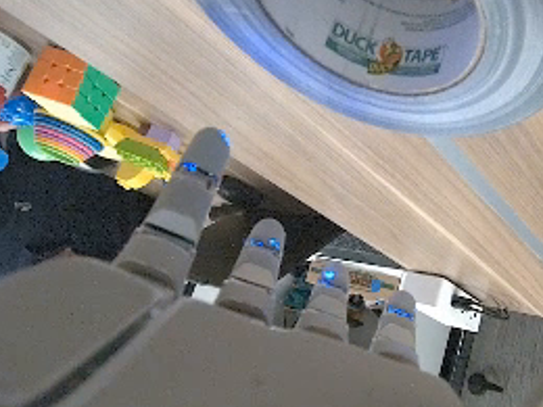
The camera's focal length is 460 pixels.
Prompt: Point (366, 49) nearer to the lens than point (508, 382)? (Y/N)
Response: Y

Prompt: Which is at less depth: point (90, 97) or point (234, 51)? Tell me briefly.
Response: Should be point (234, 51).

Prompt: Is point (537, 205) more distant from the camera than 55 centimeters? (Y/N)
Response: N

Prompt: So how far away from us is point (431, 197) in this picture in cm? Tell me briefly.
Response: 38.3 centimeters, roughly.

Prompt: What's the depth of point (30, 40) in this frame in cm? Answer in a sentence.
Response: The depth is 58.9 centimeters.

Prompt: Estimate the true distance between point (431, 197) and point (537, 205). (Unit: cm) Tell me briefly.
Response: Straight line: 9.4 centimeters.

